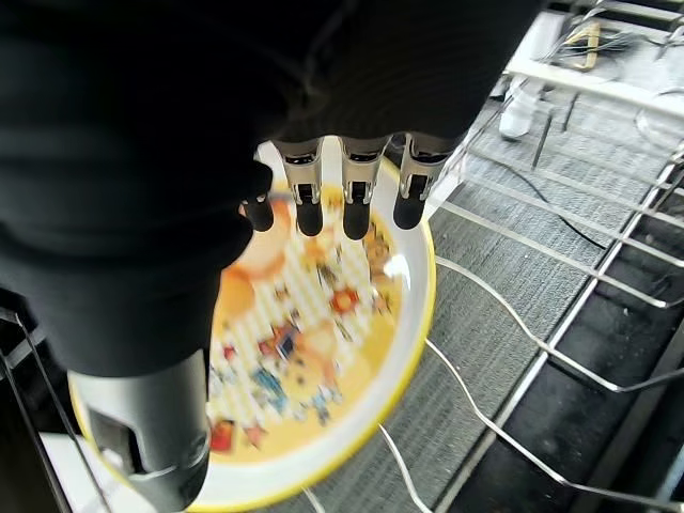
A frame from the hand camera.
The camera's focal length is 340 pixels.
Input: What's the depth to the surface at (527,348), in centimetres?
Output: It's 52.2 cm away.
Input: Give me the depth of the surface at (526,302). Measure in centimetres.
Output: 55.5 cm or so.
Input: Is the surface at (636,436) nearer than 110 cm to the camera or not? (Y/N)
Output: Y
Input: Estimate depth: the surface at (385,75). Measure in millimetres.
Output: Estimated at 64 mm.
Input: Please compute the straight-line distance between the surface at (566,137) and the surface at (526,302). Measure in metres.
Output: The distance is about 0.376 m.
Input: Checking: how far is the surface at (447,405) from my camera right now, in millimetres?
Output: The surface at (447,405) sits about 519 mm away.
